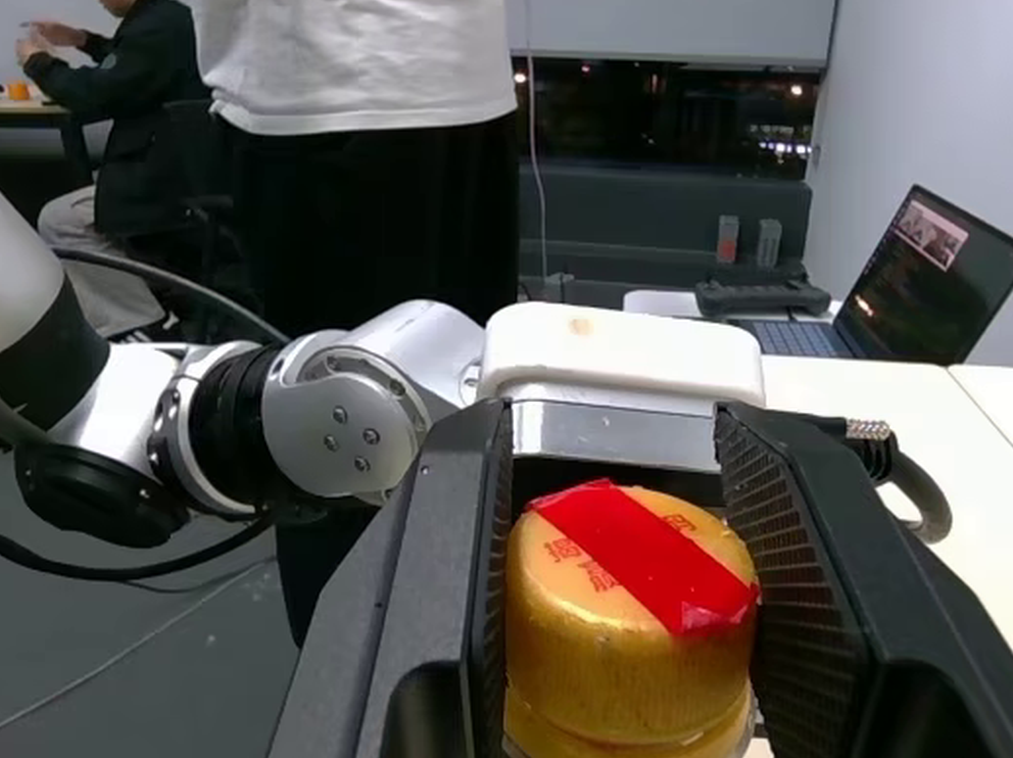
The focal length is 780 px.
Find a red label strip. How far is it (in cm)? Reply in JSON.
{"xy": [667, 570], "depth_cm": 8.2}
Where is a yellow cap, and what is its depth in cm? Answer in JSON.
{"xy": [622, 704], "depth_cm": 7.7}
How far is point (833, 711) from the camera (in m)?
0.064
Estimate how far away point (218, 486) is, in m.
0.271
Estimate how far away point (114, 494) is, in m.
0.257
